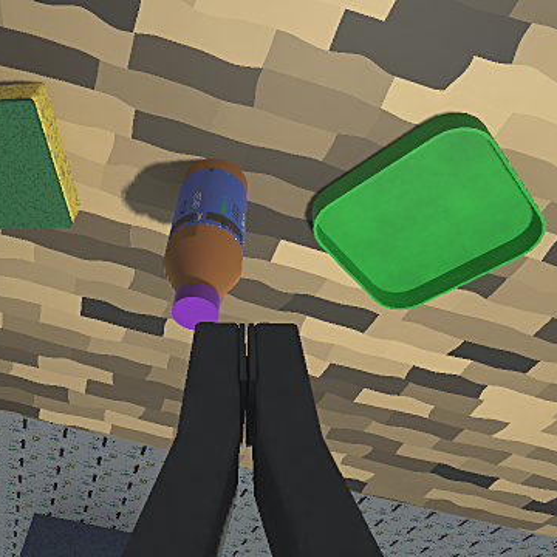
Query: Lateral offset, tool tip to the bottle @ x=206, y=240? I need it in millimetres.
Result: Around 17 millimetres to the left.
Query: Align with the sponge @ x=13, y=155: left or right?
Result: Left, that's it.
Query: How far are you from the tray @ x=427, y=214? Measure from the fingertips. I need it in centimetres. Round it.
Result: I estimate 37 centimetres.
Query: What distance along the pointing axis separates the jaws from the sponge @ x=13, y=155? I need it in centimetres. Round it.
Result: 29 centimetres ahead.
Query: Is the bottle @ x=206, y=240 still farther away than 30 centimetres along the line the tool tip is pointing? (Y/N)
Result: N.
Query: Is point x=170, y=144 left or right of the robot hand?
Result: Easy: left.
